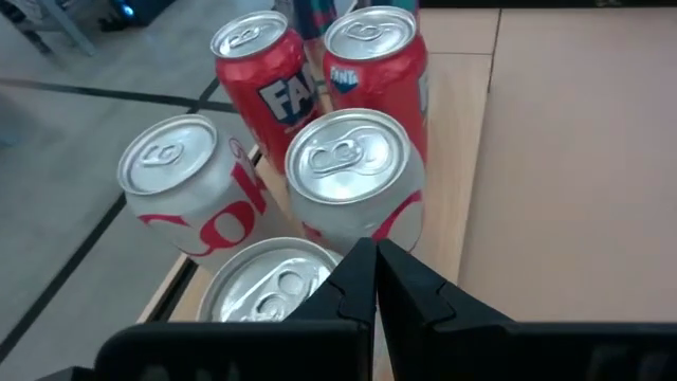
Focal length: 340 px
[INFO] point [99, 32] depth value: 102.4 inches
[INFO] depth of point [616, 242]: 10.1 inches
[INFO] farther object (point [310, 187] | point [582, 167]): Point [582, 167]
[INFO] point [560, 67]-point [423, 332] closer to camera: Point [423, 332]
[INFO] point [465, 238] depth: 11.2 inches
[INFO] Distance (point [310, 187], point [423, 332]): 3.4 inches
